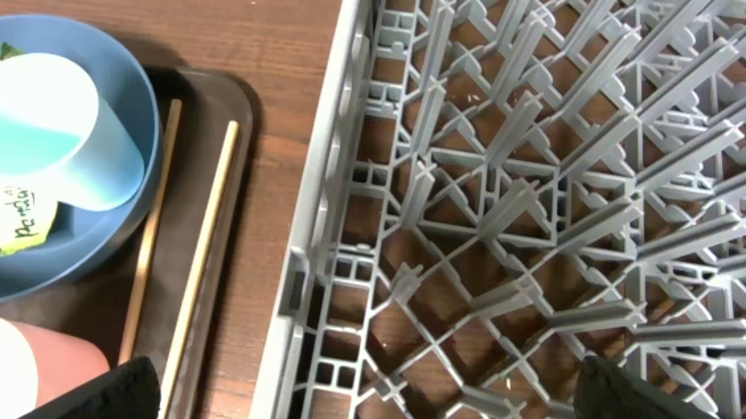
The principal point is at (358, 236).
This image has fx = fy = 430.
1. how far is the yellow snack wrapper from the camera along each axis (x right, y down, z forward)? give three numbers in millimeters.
(-230, -16, 289)
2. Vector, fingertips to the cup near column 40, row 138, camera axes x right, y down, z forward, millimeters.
(-197, -96, 169)
